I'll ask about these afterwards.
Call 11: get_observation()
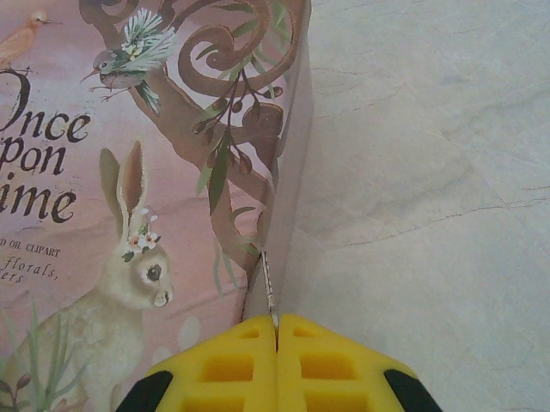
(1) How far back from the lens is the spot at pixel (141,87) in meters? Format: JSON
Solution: {"estimate_m": 0.115}
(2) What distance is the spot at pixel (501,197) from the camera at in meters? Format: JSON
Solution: {"estimate_m": 0.169}
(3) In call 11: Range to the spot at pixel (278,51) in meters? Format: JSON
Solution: {"estimate_m": 0.109}
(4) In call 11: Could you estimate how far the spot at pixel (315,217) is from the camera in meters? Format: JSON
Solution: {"estimate_m": 0.182}
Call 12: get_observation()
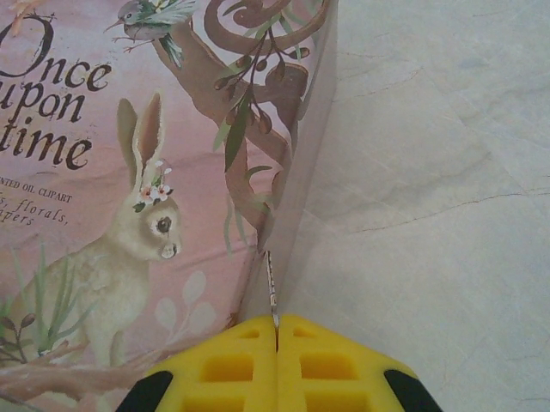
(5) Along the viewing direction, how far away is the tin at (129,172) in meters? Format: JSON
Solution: {"estimate_m": 0.120}
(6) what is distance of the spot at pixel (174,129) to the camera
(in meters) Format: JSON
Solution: {"estimate_m": 0.121}
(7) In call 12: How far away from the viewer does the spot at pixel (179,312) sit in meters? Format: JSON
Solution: {"estimate_m": 0.104}
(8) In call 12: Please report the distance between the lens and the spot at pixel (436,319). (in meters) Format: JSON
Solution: {"estimate_m": 0.157}
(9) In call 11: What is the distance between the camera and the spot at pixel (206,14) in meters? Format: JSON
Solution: {"estimate_m": 0.118}
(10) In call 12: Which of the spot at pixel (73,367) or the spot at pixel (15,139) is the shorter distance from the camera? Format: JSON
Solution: {"estimate": "spot at pixel (73,367)"}
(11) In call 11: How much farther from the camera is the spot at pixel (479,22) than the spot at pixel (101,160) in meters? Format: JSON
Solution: {"estimate_m": 0.085}
